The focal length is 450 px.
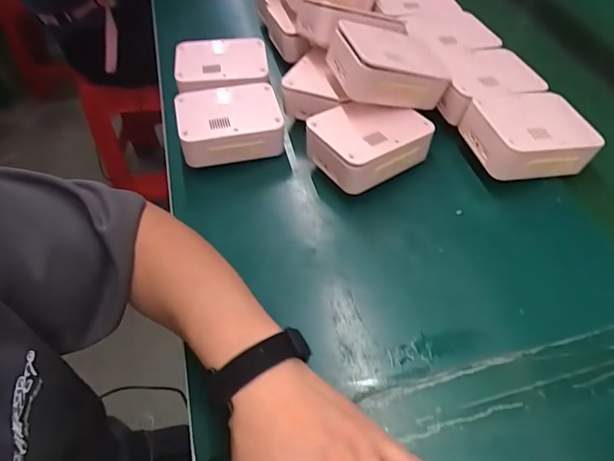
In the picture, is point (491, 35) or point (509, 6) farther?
point (509, 6)

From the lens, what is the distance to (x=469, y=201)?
499mm

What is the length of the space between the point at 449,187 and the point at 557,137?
120mm

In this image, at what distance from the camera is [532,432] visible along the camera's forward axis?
0.360 meters

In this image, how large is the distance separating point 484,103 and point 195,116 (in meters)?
0.344

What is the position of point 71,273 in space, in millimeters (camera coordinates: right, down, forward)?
(-173, 32, 326)

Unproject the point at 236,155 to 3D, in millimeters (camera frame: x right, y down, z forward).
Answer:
(-87, -92, 552)

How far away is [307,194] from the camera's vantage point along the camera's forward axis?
1.789 feet

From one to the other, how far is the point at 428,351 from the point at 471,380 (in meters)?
0.043

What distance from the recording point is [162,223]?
1.307 ft

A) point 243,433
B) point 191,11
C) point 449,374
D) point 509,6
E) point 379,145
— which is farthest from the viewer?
point 191,11

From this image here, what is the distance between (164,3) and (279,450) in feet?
3.326

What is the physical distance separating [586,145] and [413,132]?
0.604ft

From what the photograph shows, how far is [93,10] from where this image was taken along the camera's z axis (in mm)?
971

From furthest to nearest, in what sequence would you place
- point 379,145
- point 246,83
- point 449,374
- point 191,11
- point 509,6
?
1. point 191,11
2. point 509,6
3. point 246,83
4. point 379,145
5. point 449,374

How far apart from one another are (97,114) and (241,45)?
771 mm

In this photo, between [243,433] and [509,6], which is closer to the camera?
[243,433]

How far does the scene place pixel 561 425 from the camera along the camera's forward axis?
361 mm

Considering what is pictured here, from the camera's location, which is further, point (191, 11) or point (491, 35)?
point (191, 11)

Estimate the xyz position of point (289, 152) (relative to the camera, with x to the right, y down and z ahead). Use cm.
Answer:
(-2.3, -10.2, 58.2)

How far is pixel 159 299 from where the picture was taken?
35.0 cm

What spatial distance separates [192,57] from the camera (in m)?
0.632

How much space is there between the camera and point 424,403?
0.381 meters
